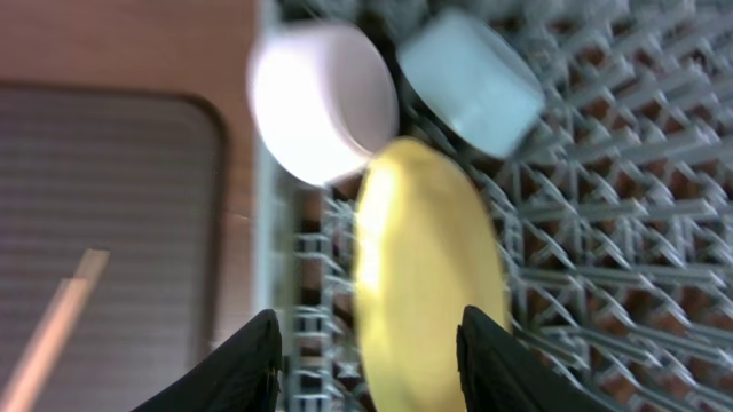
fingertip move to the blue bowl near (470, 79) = right: 7.9 centimetres, up: 4.1 centimetres and forward: 22.3 centimetres
